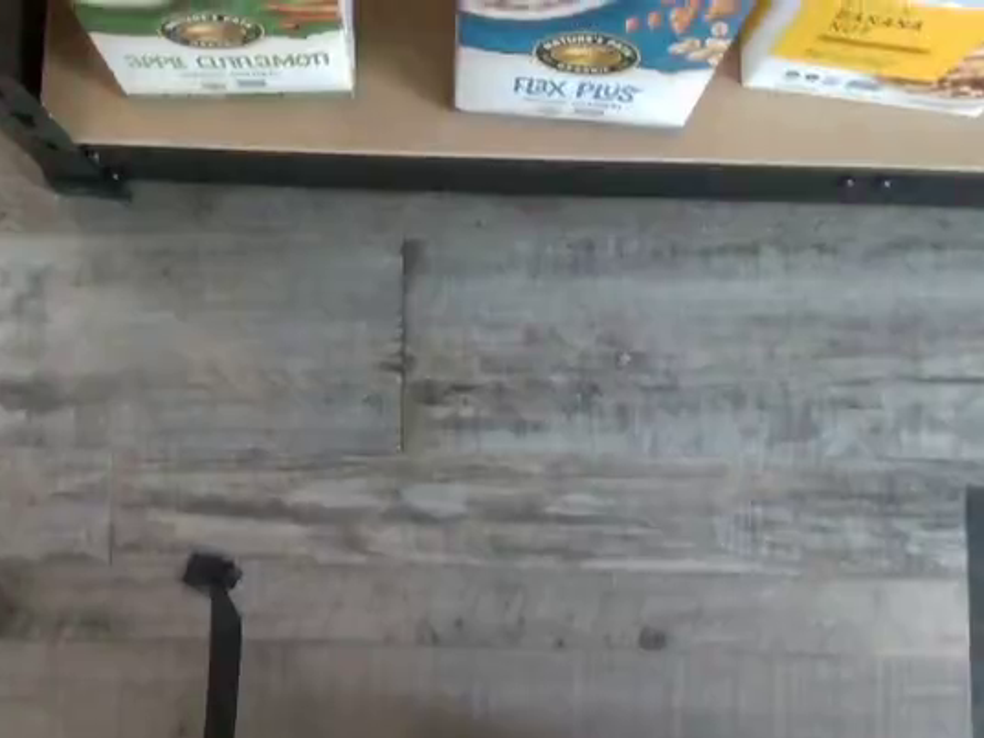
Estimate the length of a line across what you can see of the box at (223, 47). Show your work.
Real size ≈ 12.5 cm
Endpoints: (98, 47), (353, 47)
Apparent size = 353 − 98 = 255 px
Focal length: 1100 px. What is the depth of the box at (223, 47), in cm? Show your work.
Distance from the camera = focal length × real size ÷ apparent size = 1100 × 12.5 ÷ 255 = 53.9 cm
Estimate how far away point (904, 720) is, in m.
0.671
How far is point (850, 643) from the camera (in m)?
0.674
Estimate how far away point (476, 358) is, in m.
0.686
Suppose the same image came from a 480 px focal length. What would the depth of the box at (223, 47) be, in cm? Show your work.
Distance from the camera = focal length × real size ÷ apparent size = 480 × 12.5 ÷ 255 = 23.5 cm
